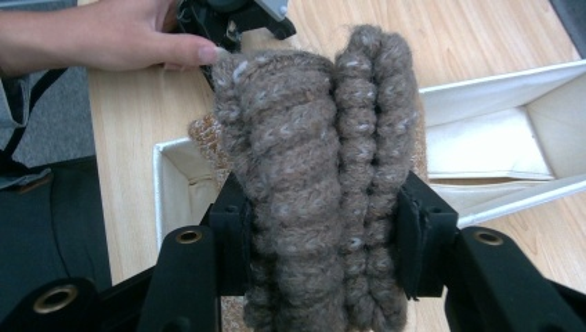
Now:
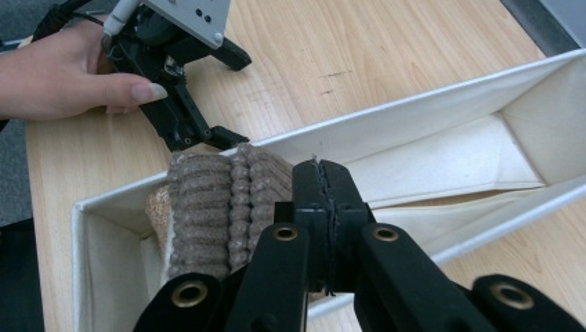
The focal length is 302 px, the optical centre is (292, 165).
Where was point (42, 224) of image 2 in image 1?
[103, 163]
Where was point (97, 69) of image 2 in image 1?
[162, 28]
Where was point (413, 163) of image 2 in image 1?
[436, 145]
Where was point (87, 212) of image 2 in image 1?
[164, 153]
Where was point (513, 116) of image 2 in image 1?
[536, 112]
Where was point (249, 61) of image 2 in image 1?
[294, 32]
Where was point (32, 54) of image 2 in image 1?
[110, 9]
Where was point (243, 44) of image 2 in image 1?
[290, 15]
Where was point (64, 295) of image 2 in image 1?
[123, 224]
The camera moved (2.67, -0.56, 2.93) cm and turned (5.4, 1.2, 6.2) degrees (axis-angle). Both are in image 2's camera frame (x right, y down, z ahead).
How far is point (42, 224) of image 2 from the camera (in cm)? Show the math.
In image 1: (103, 163)
Lens distortion: small
Corrected for the turn = (103, 163) rotated by (-5.4, -1.2, -6.2) degrees = (95, 213)
Shift in x = 95 − 42 = 53 px
Pixels from centre = 95 − 292 = -197 px
Depth = (focal length × move right − pixels from centre × move ahead) ÷ shift = (302 × 2.67 − (-197) × 2.93) ÷ 53 = (806.34 − (-577.21)) ÷ 53 = 1383.55 ÷ 53 = 26.1 cm
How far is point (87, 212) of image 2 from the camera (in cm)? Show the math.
In image 1: (164, 153)
Lens distortion: small
Corrected for the turn = (164, 153) rotated by (-5.4, -1.2, -6.2) degrees = (157, 196)
Shift in x = 157 − 87 = 70 px
Pixels from centre = 157 − 292 = -135 px
Depth = (focal length × move right − pixels from centre × move ahead) ÷ shift = (302 × 2.67 − (-135) × 2.93) ÷ 70 = (806.34 − (-395.55)) ÷ 70 = 1201.89 ÷ 70 = 17.2 cm
